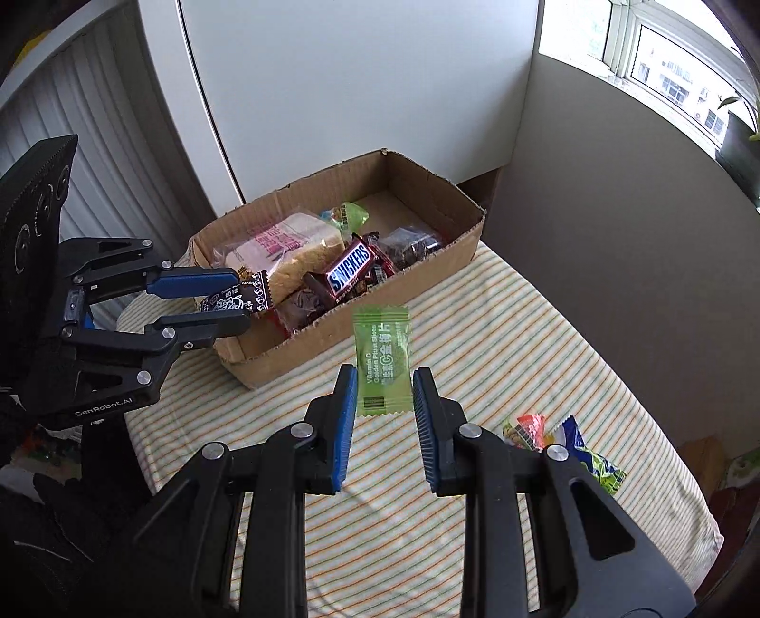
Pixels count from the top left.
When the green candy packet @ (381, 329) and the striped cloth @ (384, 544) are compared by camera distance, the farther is the striped cloth.
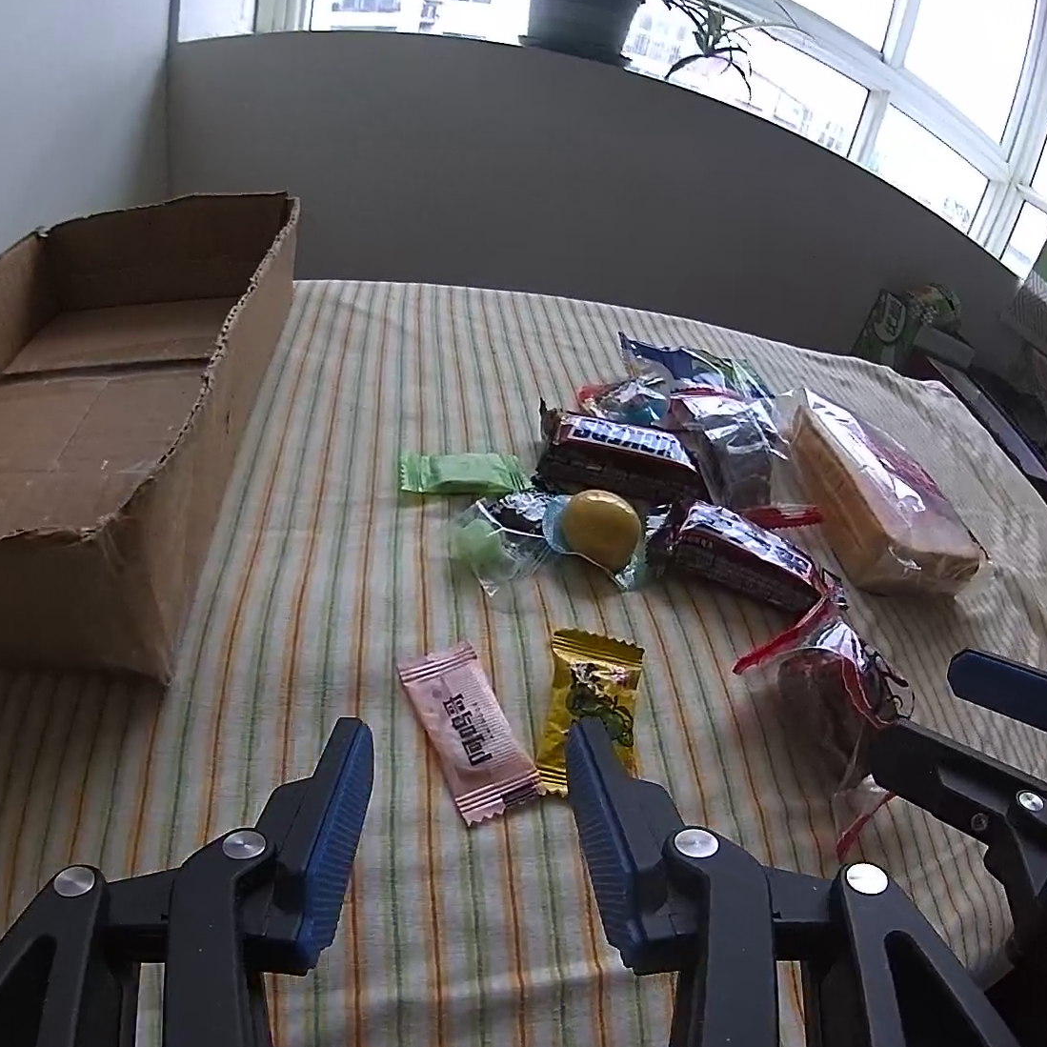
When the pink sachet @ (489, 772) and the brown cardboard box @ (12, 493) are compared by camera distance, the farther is the brown cardboard box.
